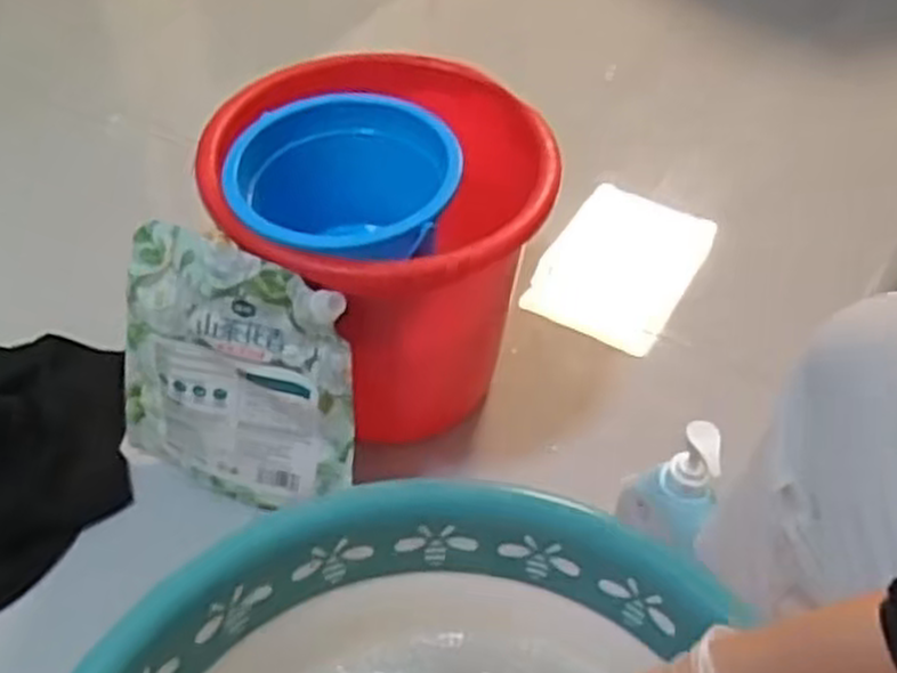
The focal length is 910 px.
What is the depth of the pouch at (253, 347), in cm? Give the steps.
Edge pixels: (238, 248), (240, 500)
True size ≈ 23.0 cm
Size in the image = √((240 - 238)² + (500 - 248)²) = 252 px
Distance from the camera = focal length · true size / size in the image = 910 · 23.0 / 252 = 83.1 cm
